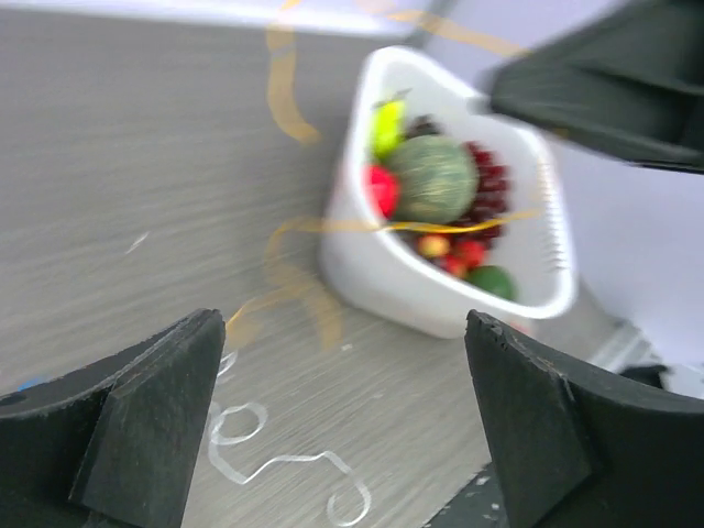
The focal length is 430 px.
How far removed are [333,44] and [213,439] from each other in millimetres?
666

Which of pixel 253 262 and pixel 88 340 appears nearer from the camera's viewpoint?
pixel 88 340

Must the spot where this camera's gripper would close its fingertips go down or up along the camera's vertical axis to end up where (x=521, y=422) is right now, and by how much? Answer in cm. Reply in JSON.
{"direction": "down", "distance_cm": 1.9}

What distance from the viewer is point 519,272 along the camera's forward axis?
532 millimetres

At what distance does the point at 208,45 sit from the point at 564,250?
1.783 feet

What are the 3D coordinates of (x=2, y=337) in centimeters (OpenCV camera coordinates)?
(-27.3, 5.5, 33.2)

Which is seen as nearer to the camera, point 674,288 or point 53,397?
point 53,397

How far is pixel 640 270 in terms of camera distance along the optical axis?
748mm

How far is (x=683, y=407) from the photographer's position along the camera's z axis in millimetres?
60

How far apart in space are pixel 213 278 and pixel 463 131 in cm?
41.6

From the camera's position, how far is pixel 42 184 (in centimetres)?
40.1

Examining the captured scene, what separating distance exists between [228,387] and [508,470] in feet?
1.082

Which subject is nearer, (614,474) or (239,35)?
(614,474)

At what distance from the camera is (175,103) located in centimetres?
52.2

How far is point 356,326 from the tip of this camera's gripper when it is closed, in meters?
0.349

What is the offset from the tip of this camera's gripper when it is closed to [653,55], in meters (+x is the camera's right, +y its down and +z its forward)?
(0.113, -0.095, 0.006)

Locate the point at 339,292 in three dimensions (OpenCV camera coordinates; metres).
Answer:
(-0.016, 0.029, 0.488)

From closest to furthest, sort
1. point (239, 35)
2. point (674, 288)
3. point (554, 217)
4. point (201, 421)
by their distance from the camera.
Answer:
1. point (201, 421)
2. point (554, 217)
3. point (239, 35)
4. point (674, 288)

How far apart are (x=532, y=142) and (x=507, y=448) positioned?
0.584 meters

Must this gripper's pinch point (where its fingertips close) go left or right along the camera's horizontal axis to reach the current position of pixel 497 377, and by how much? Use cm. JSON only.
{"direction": "right", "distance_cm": 4.3}

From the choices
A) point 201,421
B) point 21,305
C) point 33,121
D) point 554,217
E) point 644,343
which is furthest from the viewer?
point 644,343

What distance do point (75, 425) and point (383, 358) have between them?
1.435 feet

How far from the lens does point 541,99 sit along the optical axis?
15.8cm

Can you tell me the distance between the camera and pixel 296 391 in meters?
0.425

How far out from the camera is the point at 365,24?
0.848 m

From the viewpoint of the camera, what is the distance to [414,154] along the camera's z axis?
525 mm

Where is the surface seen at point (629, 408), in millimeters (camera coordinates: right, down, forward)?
(41, 21, 63)
